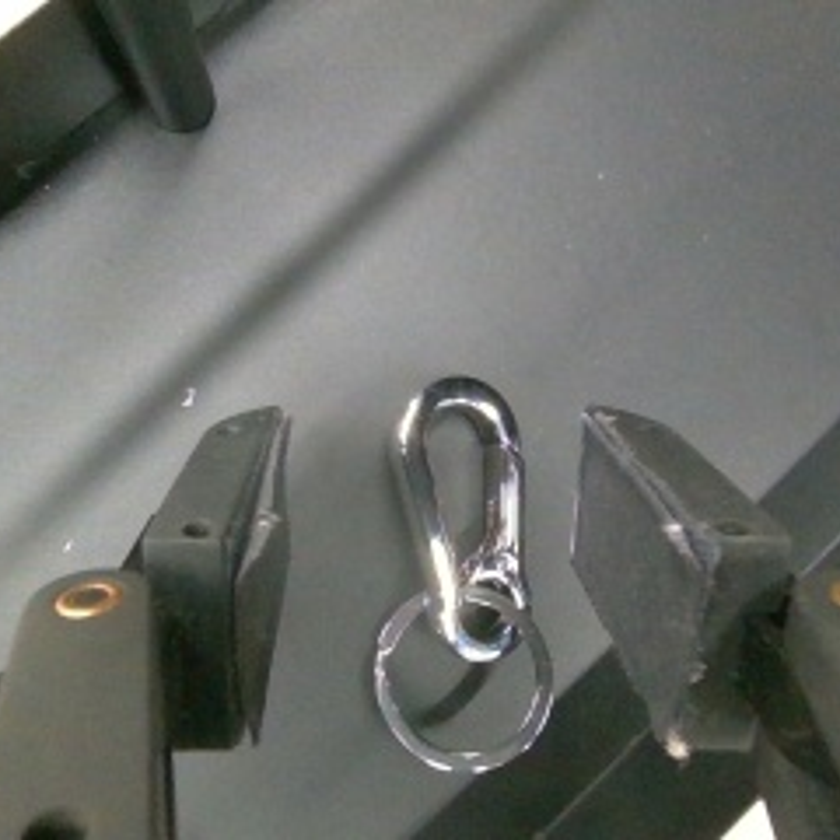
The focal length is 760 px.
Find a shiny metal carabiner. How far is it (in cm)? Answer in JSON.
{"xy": [460, 393], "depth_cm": 13.7}
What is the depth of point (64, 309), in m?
0.133
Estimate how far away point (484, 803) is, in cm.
13.5
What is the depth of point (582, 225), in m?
0.141
